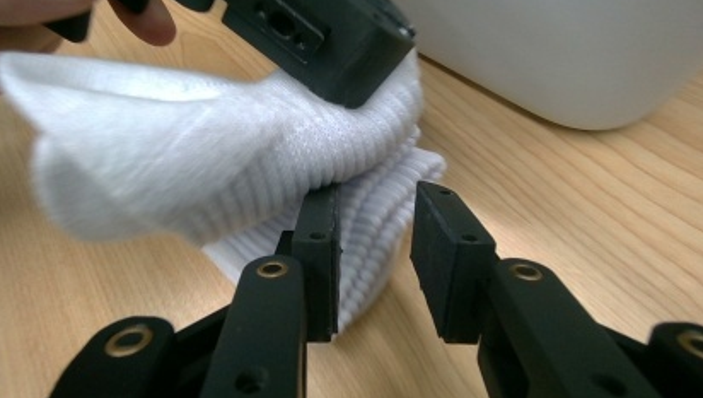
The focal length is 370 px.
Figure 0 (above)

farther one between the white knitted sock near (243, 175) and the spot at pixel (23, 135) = spot at pixel (23, 135)
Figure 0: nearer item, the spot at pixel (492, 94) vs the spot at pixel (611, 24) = spot at pixel (611, 24)
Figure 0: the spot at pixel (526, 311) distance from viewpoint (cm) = 5.8
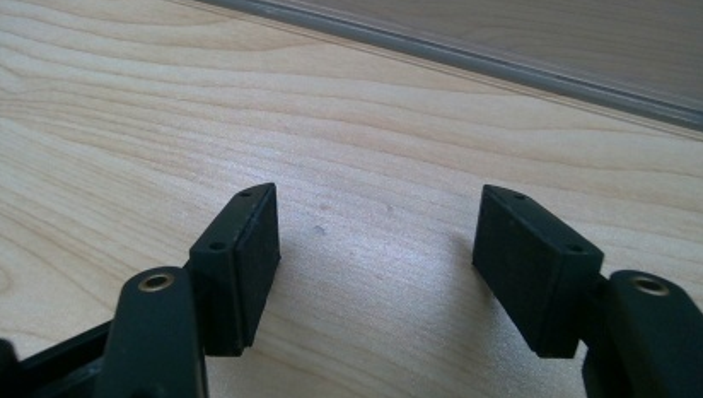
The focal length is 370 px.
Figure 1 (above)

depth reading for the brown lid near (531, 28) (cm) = 15.9
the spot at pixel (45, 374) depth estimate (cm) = 5.5
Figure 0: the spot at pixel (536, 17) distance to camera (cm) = 12.0
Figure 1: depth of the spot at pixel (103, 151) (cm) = 12.7
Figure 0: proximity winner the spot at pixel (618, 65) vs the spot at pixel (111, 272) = spot at pixel (618, 65)
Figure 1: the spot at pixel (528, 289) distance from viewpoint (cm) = 7.4
